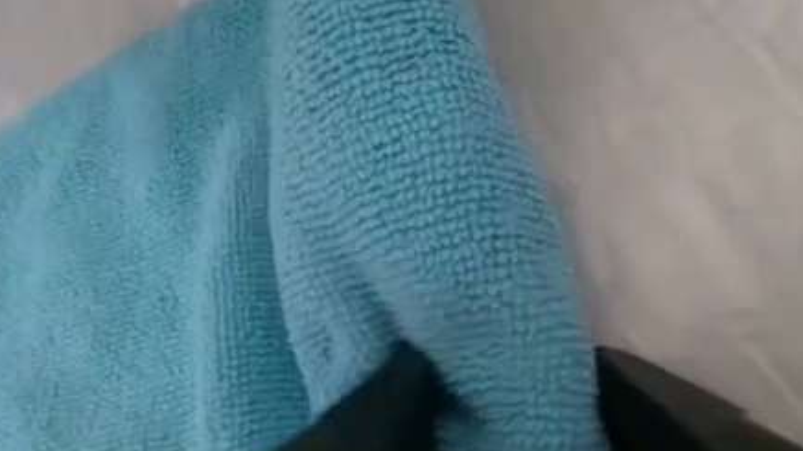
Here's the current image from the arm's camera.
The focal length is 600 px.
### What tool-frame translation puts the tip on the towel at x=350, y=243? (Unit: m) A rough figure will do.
0.03 left, 0.03 up and 0.00 back

